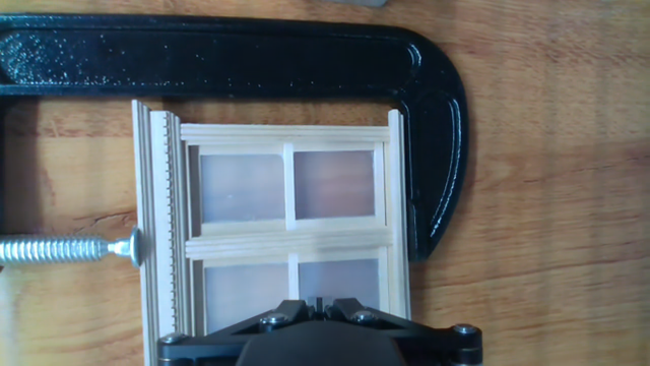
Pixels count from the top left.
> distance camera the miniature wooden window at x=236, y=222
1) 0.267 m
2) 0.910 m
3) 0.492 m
1) 0.267 m
